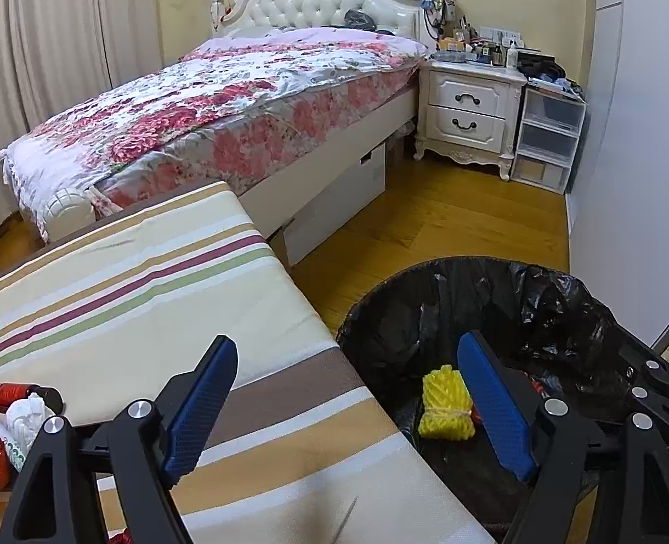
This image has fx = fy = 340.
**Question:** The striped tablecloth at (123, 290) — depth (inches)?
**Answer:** 9.2 in

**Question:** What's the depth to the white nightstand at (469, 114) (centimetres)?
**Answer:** 142.9 cm

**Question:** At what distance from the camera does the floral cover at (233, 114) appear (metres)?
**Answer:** 0.669 m

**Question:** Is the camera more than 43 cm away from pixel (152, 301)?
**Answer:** no

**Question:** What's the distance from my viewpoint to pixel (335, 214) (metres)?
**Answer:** 1.266 m

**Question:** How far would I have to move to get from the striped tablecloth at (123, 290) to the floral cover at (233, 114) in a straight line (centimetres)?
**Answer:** 57.0 cm

